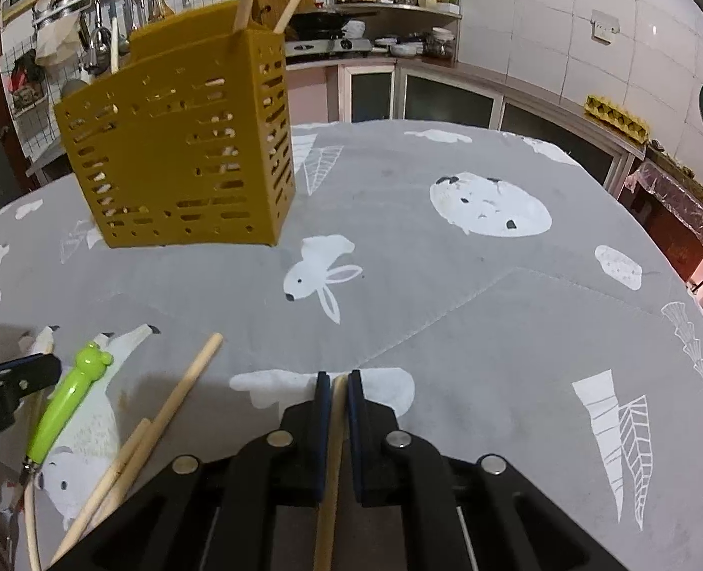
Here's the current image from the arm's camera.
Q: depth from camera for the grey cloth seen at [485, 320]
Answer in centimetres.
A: 15.1 cm
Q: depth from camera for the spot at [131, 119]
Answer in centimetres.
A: 12.4 cm
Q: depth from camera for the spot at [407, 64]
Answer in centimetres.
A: 110.9 cm
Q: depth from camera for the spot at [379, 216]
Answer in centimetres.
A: 20.7 cm
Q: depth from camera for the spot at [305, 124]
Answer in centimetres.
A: 32.7 cm
